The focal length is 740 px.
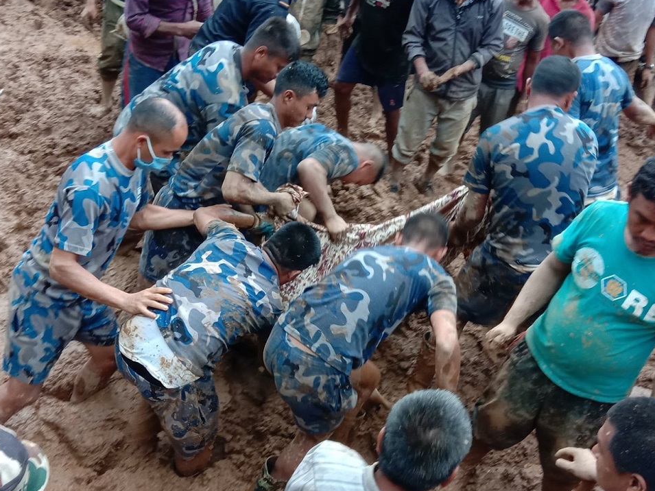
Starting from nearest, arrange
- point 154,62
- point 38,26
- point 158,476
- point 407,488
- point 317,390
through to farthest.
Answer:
point 407,488 → point 317,390 → point 158,476 → point 154,62 → point 38,26

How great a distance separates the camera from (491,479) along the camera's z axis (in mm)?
3713

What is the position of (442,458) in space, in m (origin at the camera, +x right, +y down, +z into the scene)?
(0.30, 0.56, 1.89)

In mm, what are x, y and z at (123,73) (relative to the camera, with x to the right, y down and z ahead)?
(-1444, -1218, 5325)

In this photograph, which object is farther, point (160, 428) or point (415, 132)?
point (415, 132)

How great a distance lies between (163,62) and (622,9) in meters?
4.16

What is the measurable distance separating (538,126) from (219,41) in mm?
1827

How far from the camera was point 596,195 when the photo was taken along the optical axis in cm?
427

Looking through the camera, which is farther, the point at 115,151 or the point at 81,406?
the point at 81,406

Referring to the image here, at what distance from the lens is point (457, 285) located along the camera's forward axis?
13.4 ft

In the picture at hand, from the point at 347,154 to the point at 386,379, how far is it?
1.40m

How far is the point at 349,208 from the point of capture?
517 centimetres

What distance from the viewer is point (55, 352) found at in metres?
3.38

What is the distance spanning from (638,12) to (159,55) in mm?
4265

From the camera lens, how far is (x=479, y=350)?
4.52 meters

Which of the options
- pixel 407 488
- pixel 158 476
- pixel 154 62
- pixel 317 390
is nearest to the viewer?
pixel 407 488

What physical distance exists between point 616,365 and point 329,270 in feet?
4.82

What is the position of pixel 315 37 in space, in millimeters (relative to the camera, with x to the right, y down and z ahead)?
(-96, -1754, 6351)

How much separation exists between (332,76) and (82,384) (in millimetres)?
4560

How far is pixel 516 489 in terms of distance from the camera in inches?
144

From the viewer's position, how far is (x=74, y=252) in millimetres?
3073

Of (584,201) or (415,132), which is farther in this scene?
(415,132)

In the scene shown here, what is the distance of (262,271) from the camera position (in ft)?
10.9
